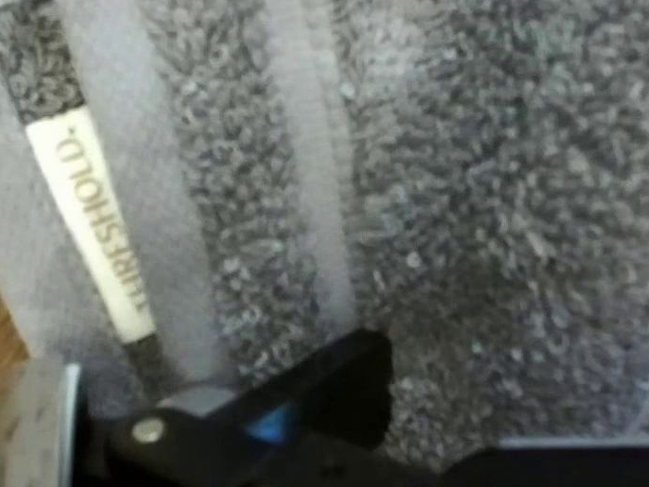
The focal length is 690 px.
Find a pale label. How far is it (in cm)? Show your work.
Position in the image: (90, 223)
Opposite edges: (55, 115), (141, 340)
Apparent size = √((141 − 55)² + (340 − 115)²) = 241 px
Actual size ≈ 4.1 cm
Distance = focal length × actual size ÷ apparent size = 690 × 4.1 ÷ 241 = 11.7 cm
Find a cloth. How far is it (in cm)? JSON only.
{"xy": [538, 107], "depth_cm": 11.8}
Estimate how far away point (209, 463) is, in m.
0.090
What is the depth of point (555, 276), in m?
0.125
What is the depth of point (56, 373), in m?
0.103
